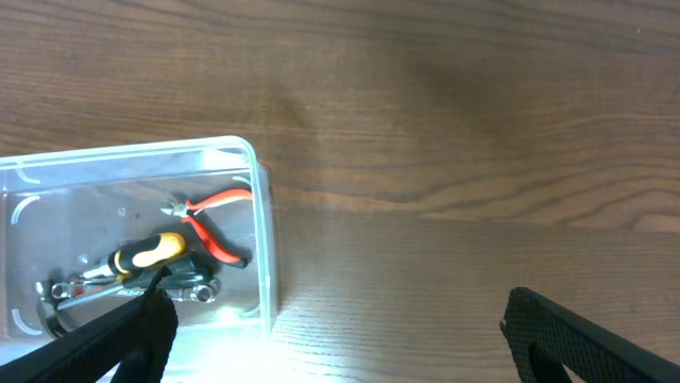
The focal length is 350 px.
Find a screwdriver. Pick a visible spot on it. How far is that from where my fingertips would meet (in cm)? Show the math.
Where the fingertips would meet: at (336, 316), depth ≈ 9.5 cm
Screwdriver: at (162, 246), depth ≈ 32.7 cm
Forward = object depth - fingertip depth = 32.7 - 9.5 = 23.2 cm
Right of the fingertips ≈ -16.6 cm
Down from the fingertips ≈ 1.9 cm
Total distance = √(forward² + right² + down²) = √(23.2² + (-16.6)² + 1.9²) = 28.6 cm
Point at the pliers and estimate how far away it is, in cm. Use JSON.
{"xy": [187, 209], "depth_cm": 36.6}
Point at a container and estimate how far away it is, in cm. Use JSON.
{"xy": [86, 197], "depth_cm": 37.3}
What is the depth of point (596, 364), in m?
0.064
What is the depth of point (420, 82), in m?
0.375
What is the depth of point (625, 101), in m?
0.367
